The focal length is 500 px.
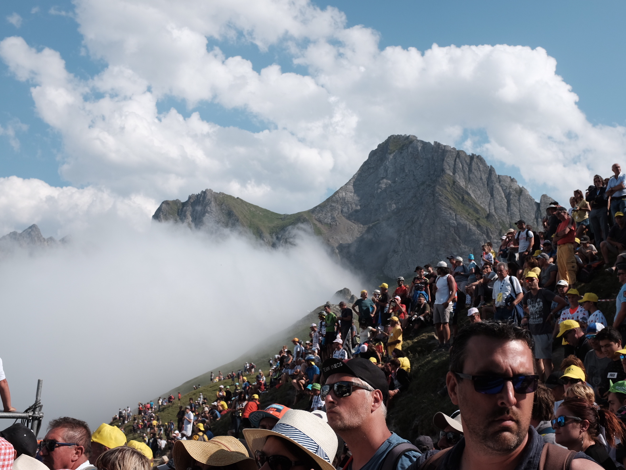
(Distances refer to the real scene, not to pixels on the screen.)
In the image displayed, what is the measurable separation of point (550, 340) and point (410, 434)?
157 inches

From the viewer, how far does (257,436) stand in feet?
12.0

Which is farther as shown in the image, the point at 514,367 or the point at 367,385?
the point at 367,385

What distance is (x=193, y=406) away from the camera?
179 ft

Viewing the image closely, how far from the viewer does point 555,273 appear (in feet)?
42.2

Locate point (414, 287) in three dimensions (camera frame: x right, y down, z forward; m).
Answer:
(3.84, 2.00, 18.91)

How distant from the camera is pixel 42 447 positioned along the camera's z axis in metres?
4.79

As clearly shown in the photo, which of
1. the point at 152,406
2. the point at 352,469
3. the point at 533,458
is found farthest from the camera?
the point at 152,406

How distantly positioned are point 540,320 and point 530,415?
8.47 m

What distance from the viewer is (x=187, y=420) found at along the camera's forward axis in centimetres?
2178

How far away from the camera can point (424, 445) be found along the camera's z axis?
5.14 meters

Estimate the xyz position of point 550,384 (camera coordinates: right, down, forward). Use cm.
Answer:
(303, 191, 632)

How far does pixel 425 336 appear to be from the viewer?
16.4 m

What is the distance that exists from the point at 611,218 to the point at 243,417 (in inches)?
539

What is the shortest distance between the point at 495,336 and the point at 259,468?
259 centimetres

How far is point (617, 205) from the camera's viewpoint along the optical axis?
13.3 metres

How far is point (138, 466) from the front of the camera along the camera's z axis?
12.6 ft

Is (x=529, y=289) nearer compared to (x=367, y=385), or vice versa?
(x=367, y=385)

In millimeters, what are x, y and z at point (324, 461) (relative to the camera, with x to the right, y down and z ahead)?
(79, 1489, 3296)

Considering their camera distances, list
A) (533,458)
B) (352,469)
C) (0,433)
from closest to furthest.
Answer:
(533,458), (352,469), (0,433)

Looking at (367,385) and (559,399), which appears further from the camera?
(559,399)

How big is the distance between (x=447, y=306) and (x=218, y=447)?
10.9m

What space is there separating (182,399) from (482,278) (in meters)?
72.1
